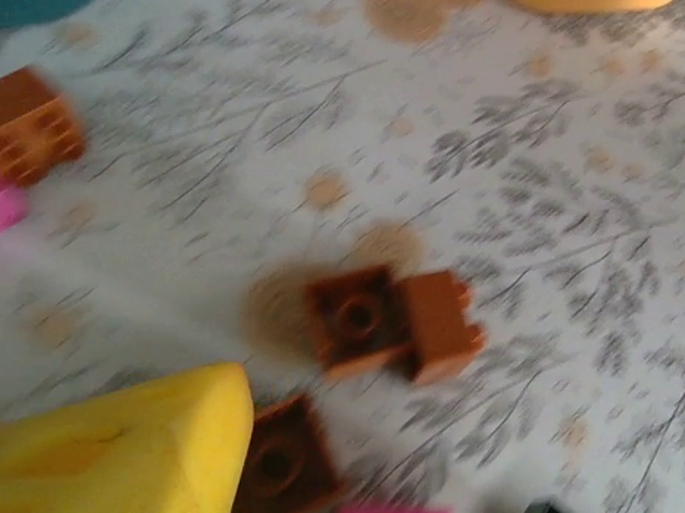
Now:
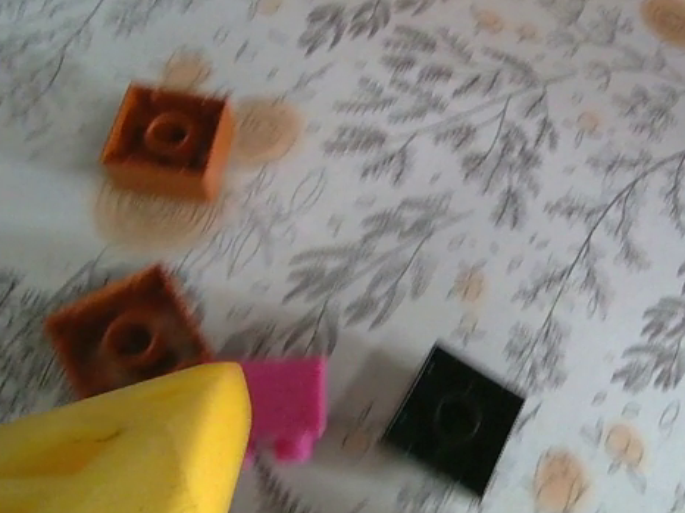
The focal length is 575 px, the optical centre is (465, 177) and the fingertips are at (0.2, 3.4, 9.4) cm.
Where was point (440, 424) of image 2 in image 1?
out of view
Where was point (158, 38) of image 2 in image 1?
[303, 156]
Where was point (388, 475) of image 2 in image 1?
out of view
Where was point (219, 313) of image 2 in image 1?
[340, 438]
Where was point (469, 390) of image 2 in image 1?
out of view
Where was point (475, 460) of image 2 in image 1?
out of view
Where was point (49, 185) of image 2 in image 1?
[202, 292]
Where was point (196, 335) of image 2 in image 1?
[322, 460]
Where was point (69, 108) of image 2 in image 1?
[224, 217]
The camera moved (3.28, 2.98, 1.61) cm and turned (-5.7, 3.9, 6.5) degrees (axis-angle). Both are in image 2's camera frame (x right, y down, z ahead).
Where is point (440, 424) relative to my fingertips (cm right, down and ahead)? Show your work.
Match in image 1: out of view, so can't triangulate
Depth by eye ≈ 16.1 cm
Right of the camera = (x − centre x) × depth / focal length = (440 − 465) × 16.1 / 575 = -0.7 cm
Down from the camera = (y − centre y) × depth / focal length = (424 − 177) × 16.1 / 575 = 6.9 cm
From the fingertips = (right, down, depth) − fingertips = (-0.7, 6.9, 16.1) − (0.2, 3.4, 9.4) = (-0.9, 3.5, 6.7) cm
Between the fingers? no
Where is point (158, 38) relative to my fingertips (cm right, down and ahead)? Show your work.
Match in image 1: (303, 156)
Lens distortion: small
Corrected for the turn = (303, 156) rotated by (5.7, -3.9, -6.5) degrees = (254, 119)
Shift in x = 254 − 158 = 96 px
Pixels from centre = 254 − 465 = -211 px
Depth = (focal length × move right − pixels from centre × move ahead) / shift = (575 × 3.28 − (-211) × 1.61) / 96 = (1886 − (-339.71)) / 96 = 2225.71 / 96 = 23.2 cm
Right of the camera = (x − centre x) × depth / focal length = (158 − 465) × 23.2 / 575 = -12.4 cm
Down from the camera = (y − centre y) × depth / focal length = (38 − 177) × 23.2 / 575 = -5.6 cm
From the fingertips = (right, down, depth) − fingertips = (-12.4, -5.6, 23.2) − (0.2, 3.4, 9.4) = (-12.6, -9.0, 13.8) cm
Between the fingers? no
